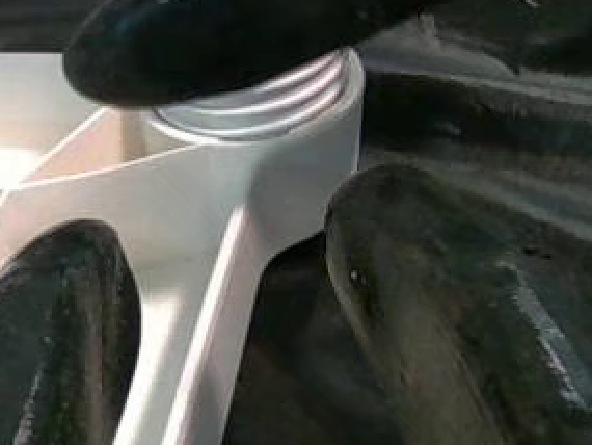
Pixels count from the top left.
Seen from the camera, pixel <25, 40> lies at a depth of 253 millimeters.
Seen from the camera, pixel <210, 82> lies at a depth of 137 millimeters.
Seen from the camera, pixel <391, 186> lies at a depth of 94 millimeters.
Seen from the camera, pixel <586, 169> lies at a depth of 215 millimeters.
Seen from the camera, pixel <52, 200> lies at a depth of 151 millimeters.
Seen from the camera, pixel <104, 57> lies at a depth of 137 millimeters.
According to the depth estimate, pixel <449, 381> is 73 millimeters from the camera.
